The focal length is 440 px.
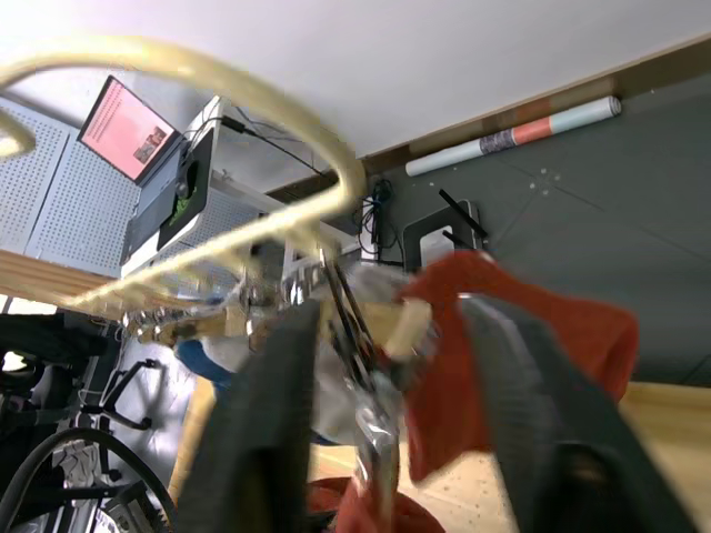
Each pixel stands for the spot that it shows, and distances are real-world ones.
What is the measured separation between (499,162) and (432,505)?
102.5 cm

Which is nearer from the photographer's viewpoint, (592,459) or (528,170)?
(592,459)

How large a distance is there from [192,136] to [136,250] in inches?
16.08

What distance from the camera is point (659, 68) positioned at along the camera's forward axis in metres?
0.921

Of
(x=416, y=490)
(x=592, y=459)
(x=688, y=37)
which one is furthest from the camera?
(x=688, y=37)

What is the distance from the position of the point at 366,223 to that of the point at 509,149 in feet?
1.652

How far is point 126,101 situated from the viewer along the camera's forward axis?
1.236 metres

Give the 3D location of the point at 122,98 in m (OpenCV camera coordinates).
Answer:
(-0.672, -0.477, 1.228)

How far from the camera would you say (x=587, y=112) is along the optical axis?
1.026 m

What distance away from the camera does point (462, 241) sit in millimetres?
1151

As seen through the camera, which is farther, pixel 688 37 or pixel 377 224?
pixel 377 224

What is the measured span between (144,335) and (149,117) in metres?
1.296

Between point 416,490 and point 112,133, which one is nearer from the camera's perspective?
point 416,490

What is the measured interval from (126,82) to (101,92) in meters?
0.113

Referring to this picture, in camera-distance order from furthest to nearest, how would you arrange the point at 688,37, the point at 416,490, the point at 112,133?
the point at 112,133 → the point at 688,37 → the point at 416,490

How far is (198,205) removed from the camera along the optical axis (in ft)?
3.410

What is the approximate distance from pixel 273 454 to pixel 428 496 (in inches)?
12.56

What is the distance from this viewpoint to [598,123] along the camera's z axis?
1.016 m

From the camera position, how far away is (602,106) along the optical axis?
1.005 m

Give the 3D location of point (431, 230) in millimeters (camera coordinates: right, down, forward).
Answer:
(213, -96, 1234)

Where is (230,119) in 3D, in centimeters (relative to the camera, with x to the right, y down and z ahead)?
(-32.9, -37.8, 112.4)

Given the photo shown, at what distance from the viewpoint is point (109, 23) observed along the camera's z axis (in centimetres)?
109.3

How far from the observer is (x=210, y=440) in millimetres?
64
